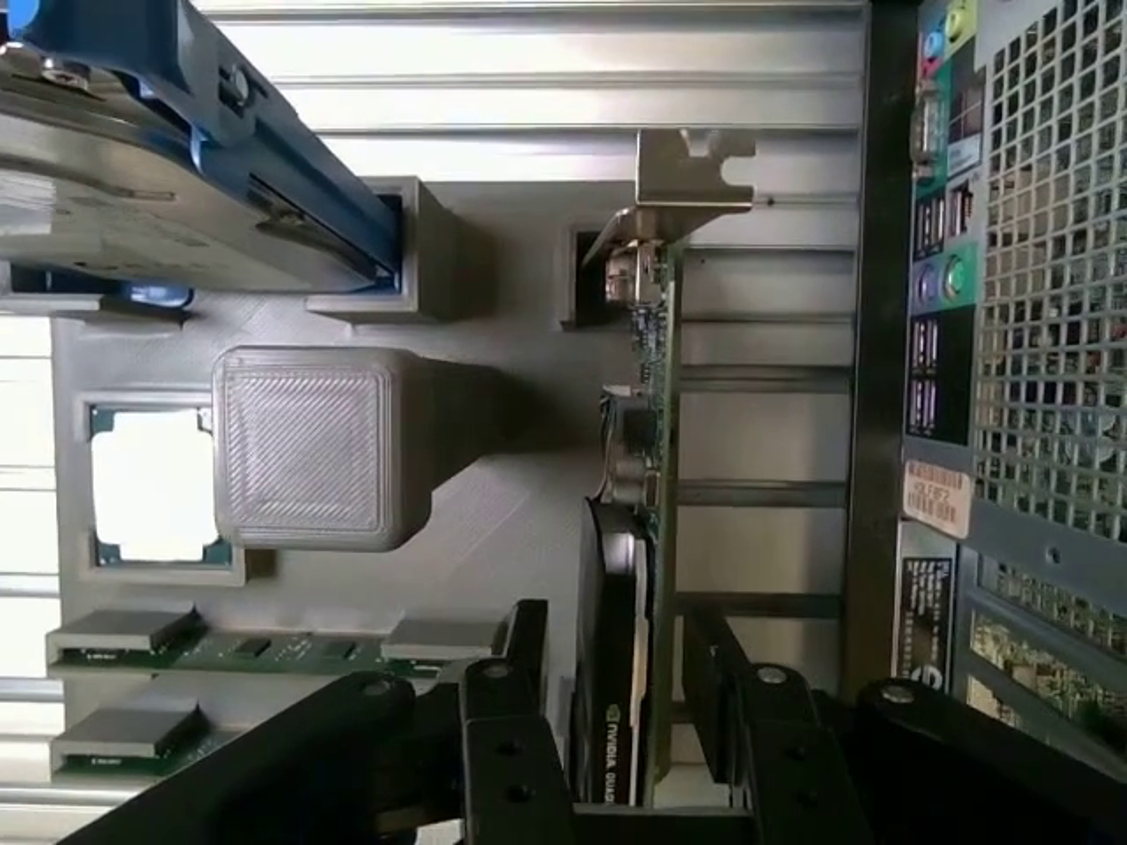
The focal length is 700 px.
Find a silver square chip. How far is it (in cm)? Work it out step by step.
Pixel: (148, 484)
Edge pixels: (156, 406), (163, 563)
Span in the image = √((163 − 156)² + (563 − 406)²) = 157 px
Real span ≈ 5.3 cm
Distance = focal length × real span / span in the image = 700 × 5.3 / 157 = 23.6 cm
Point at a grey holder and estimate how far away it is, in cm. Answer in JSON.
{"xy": [511, 442], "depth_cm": 23.6}
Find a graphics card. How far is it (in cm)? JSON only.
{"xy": [655, 442], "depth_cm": 16.1}
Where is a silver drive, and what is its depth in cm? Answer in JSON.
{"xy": [106, 161], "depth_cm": 10.8}
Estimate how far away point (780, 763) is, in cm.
8.2
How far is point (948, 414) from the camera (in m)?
0.190
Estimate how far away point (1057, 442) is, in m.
0.145
